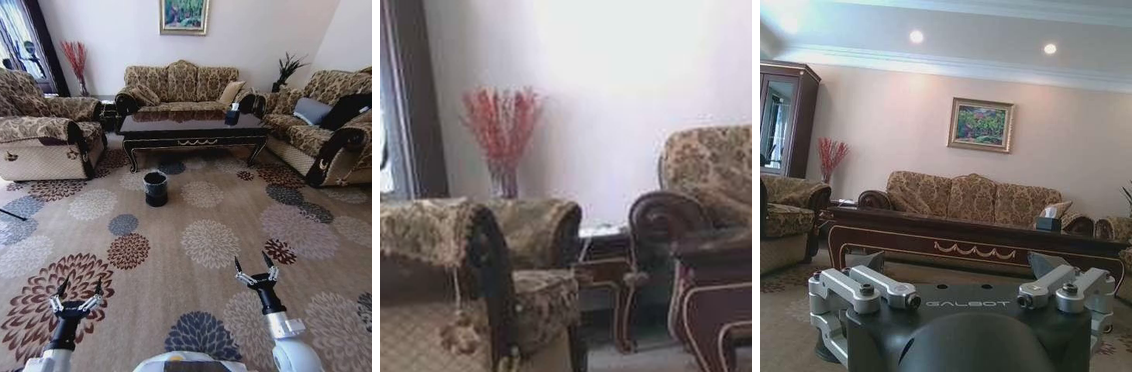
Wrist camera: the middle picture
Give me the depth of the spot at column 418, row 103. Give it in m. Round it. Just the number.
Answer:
3.8
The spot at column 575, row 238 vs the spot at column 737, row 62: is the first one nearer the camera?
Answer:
Yes.
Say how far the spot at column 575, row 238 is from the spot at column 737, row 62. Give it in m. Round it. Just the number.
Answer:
1.7
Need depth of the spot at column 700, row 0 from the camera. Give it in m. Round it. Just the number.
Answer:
3.8
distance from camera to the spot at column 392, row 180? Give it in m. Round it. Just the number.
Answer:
3.7
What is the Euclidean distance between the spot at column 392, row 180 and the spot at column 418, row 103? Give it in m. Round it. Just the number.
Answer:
0.4
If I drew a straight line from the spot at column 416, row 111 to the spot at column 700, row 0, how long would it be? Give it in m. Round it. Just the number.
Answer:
1.5
